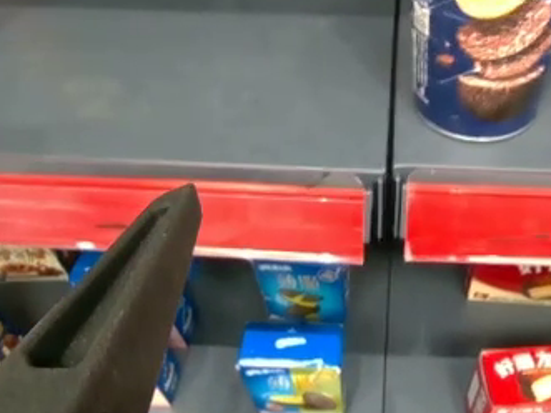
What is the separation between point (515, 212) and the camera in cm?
24.7

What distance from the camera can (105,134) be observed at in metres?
0.311

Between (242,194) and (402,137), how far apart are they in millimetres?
86

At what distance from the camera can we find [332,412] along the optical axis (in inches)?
22.71

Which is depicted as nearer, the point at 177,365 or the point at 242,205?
the point at 242,205

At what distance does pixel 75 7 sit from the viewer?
1.310 ft

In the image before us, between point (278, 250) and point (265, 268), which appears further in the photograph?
point (265, 268)

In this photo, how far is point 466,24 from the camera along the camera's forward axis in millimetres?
227

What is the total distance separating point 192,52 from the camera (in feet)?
1.152

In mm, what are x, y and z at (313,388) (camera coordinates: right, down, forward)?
(39, 179, 535)

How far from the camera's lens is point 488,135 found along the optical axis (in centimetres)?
26.4

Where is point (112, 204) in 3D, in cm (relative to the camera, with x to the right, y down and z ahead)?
(-7.9, -0.1, 29.5)

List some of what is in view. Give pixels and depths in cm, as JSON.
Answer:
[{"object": "blue chip can", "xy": [490, 22], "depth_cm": 22.2}]

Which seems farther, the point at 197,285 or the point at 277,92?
the point at 197,285

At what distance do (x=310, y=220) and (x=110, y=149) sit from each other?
0.111 meters

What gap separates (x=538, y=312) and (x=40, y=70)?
56.5 centimetres

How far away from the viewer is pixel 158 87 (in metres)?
0.332

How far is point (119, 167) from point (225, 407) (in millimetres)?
398
